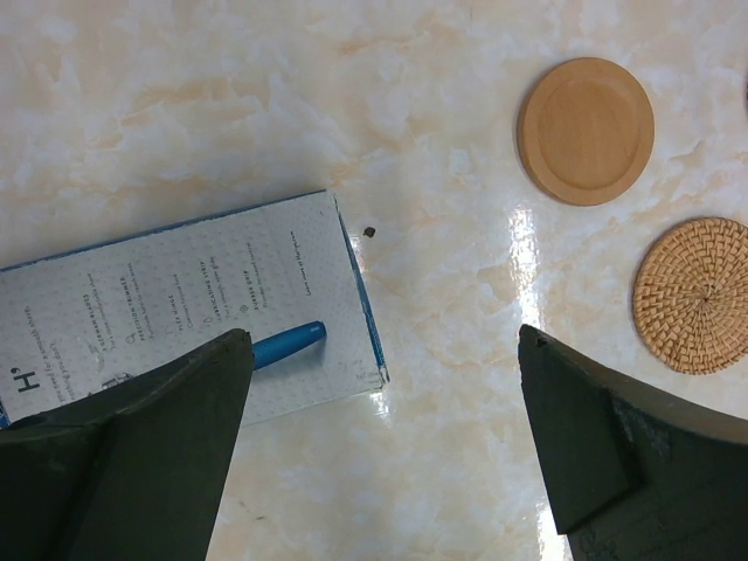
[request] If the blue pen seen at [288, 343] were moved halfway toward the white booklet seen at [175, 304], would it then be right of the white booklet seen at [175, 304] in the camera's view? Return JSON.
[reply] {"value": "yes"}
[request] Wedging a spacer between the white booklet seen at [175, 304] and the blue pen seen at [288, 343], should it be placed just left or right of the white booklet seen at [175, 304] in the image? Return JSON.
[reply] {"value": "right"}
